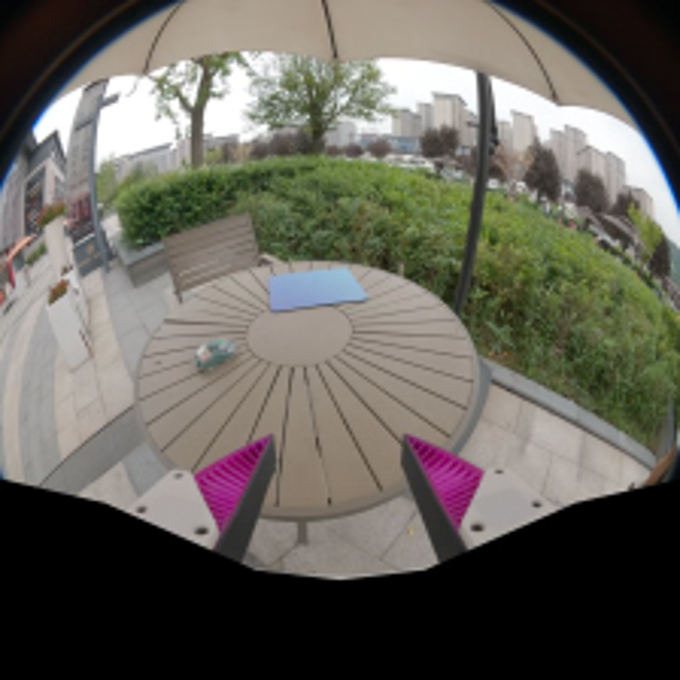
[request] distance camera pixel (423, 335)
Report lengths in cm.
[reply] Around 59.0 cm.
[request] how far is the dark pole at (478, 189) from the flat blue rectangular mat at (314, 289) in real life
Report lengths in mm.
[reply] Around 742 mm.
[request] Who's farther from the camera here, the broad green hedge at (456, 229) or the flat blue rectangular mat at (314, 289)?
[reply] The broad green hedge.
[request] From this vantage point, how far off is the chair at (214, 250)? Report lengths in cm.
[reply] Around 114.6 cm.
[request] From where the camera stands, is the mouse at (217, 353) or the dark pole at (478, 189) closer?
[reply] The mouse.
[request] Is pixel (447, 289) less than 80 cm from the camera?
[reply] No.
